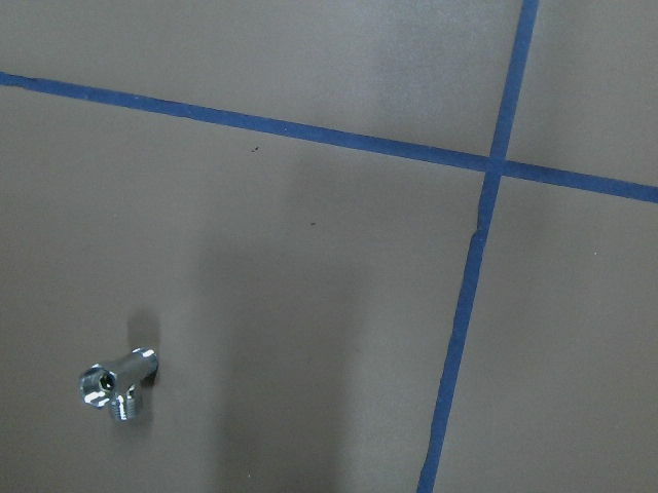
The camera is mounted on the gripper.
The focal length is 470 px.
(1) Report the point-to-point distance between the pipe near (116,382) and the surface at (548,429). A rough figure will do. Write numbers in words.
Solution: twenty-seven centimetres
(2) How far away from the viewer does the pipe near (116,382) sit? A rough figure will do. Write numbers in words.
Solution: twenty-eight centimetres
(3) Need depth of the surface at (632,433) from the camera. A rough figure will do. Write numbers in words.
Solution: thirty centimetres
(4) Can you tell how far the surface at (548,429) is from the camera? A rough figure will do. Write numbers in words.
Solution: thirty-one centimetres
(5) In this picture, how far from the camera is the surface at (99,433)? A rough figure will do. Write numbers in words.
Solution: thirty-four centimetres
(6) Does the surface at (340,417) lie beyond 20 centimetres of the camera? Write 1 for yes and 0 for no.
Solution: 1
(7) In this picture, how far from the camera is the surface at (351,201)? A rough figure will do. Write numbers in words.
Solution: thirty-two centimetres
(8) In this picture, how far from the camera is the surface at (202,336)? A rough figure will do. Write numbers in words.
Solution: thirty-three centimetres
